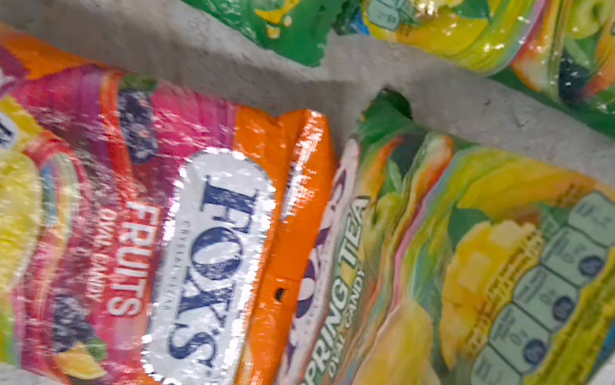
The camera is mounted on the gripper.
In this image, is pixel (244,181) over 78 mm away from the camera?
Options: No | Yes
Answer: Yes
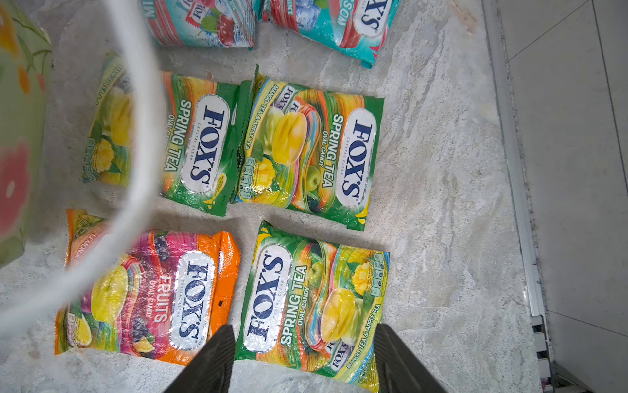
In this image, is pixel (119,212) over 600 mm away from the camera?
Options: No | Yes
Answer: No
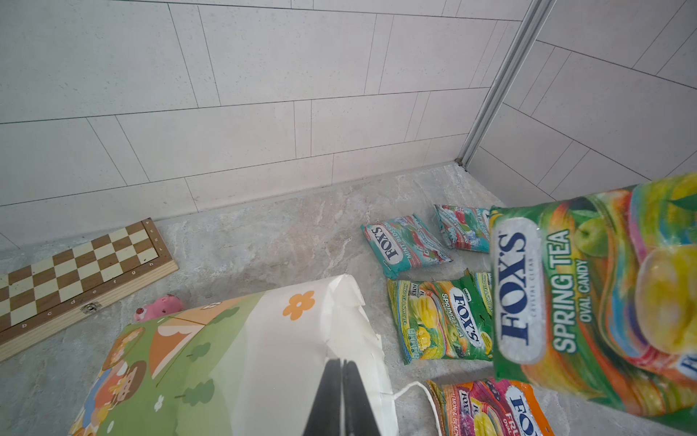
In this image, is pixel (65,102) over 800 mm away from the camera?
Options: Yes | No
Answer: No
